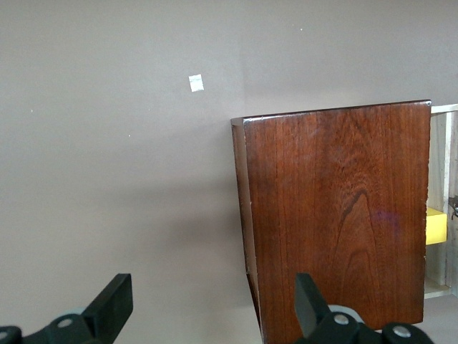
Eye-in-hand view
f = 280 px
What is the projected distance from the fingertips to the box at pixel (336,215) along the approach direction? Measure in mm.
about 220 millimeters
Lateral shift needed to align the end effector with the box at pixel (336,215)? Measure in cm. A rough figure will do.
16 centimeters right
